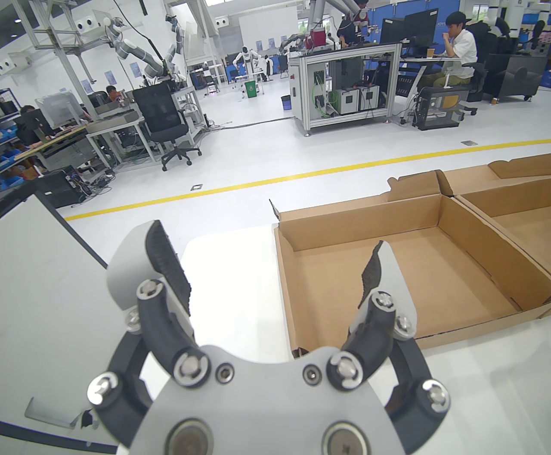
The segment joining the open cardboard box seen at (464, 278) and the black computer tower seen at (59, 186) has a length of 3835 mm.
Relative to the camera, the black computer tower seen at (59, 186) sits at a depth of 2532 mm.
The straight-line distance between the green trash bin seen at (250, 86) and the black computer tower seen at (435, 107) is 4668 mm.
